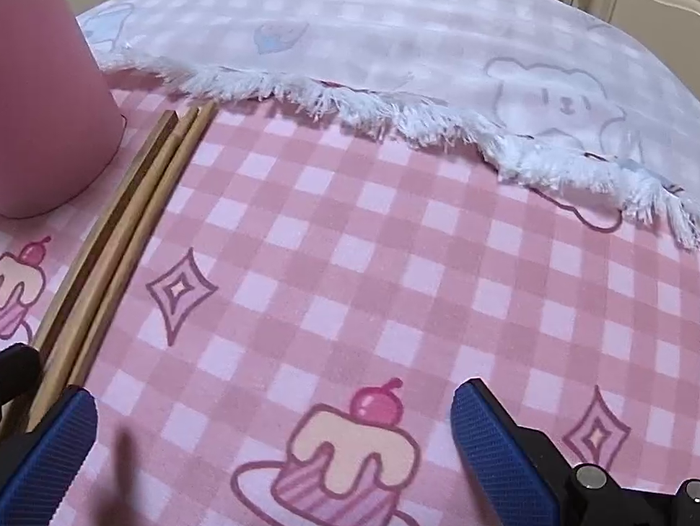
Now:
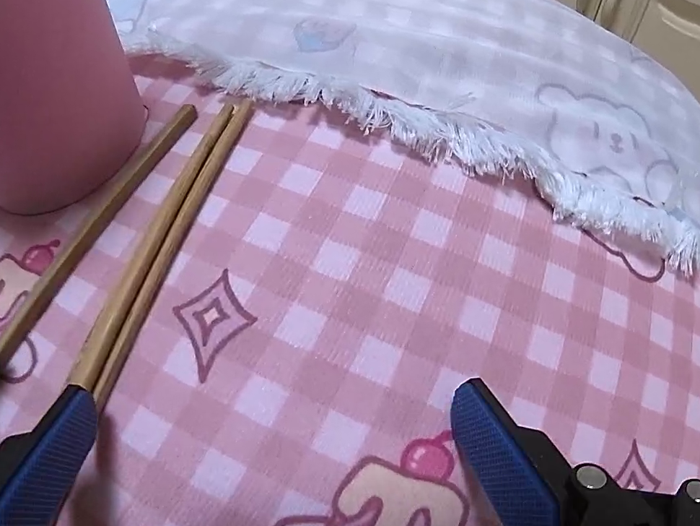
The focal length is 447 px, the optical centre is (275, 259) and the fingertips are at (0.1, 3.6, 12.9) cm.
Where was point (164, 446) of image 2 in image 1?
[138, 403]
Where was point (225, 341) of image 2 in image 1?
[190, 309]
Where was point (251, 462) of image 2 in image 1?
[212, 414]
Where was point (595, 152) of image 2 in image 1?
[543, 115]
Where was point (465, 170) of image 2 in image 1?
[409, 143]
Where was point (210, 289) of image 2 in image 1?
[177, 266]
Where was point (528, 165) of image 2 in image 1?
[467, 131]
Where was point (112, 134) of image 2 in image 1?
[93, 141]
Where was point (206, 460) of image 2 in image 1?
[173, 414]
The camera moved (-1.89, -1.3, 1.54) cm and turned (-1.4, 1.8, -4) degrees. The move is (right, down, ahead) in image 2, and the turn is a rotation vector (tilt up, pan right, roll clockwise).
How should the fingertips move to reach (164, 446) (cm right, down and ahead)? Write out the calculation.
Match in image 1: (138, 403)
Lens distortion: noticeable, but triangulation still works here
Without the rotation = (138, 403) rotated by (1.4, -1.8, 4) degrees = (114, 382)
Parallax in y = 382 - 446 = -64 px
Pixels from centre = 382 - 259 = 123 px
Depth = (focal length * move down - pixels from centre * move ahead) / parallax = (447 * (-1.3) - 123 * 1.54) / (-64) = (-581.1 - 189.42) / (-64) = -770.52 / (-64) = 12.0 cm
Right of the camera ≈ -3.2 cm
Down from the camera ≈ 5.5 cm
From the fingertips = (right, down, depth) - fingertips = (-3.2, 5.5, 12.0) - (0.1, 3.6, 12.9) = (-3.3, 1.9, -0.9) cm
Would the fingertips close on that exact spot? maybe
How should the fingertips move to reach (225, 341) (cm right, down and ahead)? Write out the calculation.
Match in image 1: (190, 309)
Lens distortion: small
Without the rotation = (190, 309) rotated by (1.4, -1.8, 4) degrees = (173, 292)
Parallax in x = 173 - 225 = -52 px
Pixels from centre = 173 - 275 = -102 px
Depth = (focal length * move right - pixels from centre * move ahead) / parallax = (447 * (-1.89) - (-102) * 1.54) / (-52) = (-844.83 - (-157.08)) / (-52) = -687.75 / (-52) = 13.2 cm
Right of the camera = (x - centre x) * depth / focal length = (225 - 275) * 13.2 / 447 = -1.5 cm
Down from the camera = (y - centre y) * depth / focal length = (341 - 259) * 13.2 / 447 = 2.4 cm
From the fingertips = (right, down, depth) - fingertips = (-1.5, 2.4, 13.2) - (0.1, 3.6, 12.9) = (-1.6, -1.2, 0.3) cm
Would the fingertips close on that exact spot? maybe
